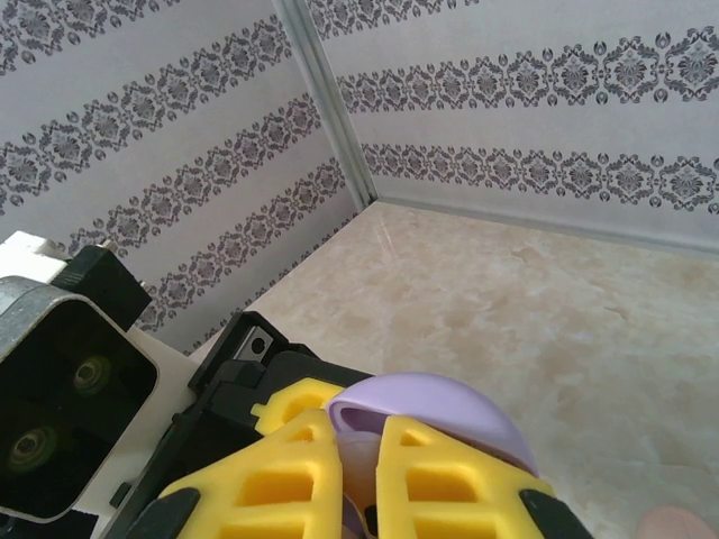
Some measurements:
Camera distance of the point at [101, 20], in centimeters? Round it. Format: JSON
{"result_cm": 59}

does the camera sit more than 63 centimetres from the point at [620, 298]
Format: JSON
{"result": false}

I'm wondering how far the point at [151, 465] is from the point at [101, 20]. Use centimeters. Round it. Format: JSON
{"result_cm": 67}

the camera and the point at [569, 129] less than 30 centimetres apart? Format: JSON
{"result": false}

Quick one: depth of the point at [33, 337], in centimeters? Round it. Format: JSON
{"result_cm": 9}

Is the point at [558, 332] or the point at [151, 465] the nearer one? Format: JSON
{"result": "point at [151, 465]"}

